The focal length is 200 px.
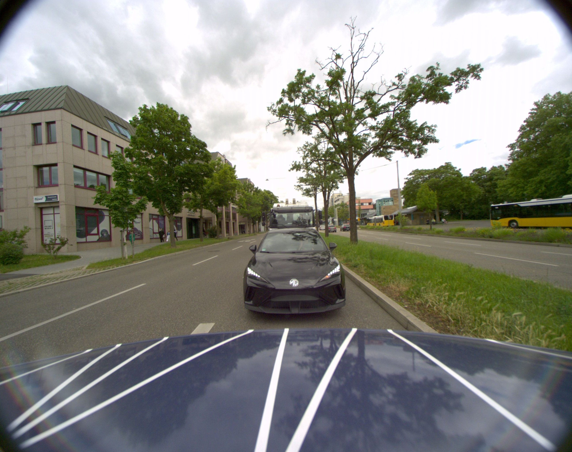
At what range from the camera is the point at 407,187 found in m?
45.0

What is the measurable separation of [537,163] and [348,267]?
33049 mm

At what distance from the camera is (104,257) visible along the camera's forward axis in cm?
1398

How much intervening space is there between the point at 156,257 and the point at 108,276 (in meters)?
4.09

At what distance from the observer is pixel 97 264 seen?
10899 mm

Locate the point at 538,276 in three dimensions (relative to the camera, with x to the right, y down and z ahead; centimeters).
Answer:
(705, 135, 564)

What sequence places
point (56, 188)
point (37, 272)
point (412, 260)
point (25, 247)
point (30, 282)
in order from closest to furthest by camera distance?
point (412, 260)
point (30, 282)
point (37, 272)
point (25, 247)
point (56, 188)

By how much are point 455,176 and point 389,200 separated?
32.4 m

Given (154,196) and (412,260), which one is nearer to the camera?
(412,260)

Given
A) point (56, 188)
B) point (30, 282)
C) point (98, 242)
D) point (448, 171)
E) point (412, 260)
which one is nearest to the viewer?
point (412, 260)

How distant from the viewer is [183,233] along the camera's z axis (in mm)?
30266

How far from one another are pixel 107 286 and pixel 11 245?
12673mm

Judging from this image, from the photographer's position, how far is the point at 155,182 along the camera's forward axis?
14.8m

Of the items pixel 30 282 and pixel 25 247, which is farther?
pixel 25 247

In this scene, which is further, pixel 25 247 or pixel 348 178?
pixel 25 247

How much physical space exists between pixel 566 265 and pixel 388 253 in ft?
18.7

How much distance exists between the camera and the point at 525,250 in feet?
34.9

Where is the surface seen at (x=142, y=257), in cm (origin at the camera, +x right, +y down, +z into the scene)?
(-875, 179, 1213)

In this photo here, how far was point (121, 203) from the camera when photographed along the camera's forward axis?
11.0 meters

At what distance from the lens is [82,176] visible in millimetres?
18842

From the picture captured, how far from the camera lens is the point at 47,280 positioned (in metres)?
7.80

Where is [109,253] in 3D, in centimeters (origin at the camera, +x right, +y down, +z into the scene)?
(-1347, 196, 1527)

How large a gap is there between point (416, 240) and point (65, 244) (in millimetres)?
25903
